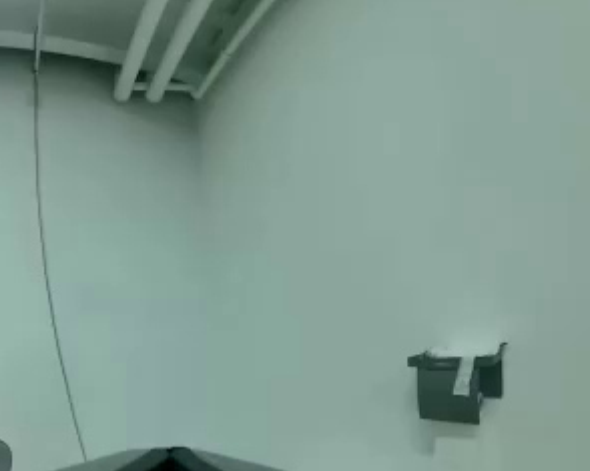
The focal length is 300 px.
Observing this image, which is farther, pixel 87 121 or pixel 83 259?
pixel 87 121

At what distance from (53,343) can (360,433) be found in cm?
113.2

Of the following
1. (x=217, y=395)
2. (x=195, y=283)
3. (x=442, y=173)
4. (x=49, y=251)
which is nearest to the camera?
(x=442, y=173)

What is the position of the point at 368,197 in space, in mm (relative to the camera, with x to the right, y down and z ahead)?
(202, -106, 897)

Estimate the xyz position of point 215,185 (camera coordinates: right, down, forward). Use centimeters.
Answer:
(-37.1, -25.4, 147.3)

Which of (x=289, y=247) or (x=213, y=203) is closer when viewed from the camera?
(x=289, y=247)

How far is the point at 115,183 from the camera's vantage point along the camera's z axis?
49.79 inches

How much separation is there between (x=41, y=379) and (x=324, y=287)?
1098 millimetres

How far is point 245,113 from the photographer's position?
4.493ft

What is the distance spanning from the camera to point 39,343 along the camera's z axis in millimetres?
811

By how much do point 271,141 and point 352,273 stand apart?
0.619 metres

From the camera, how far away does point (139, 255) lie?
122.8 centimetres

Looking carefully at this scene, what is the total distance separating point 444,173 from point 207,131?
1231 millimetres

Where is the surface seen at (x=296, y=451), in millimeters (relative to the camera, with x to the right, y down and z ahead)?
(52, 707, 877)

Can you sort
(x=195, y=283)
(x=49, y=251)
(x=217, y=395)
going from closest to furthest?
(x=49, y=251) → (x=217, y=395) → (x=195, y=283)

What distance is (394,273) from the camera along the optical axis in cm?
81.0

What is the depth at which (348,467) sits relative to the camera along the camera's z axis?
2.454 ft

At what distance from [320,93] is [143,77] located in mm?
1028

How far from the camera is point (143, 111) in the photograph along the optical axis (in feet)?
4.981

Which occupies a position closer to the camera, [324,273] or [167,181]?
[324,273]

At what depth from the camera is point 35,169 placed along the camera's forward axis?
3.358 ft

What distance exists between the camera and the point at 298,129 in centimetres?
112.7

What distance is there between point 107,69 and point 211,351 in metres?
1.678
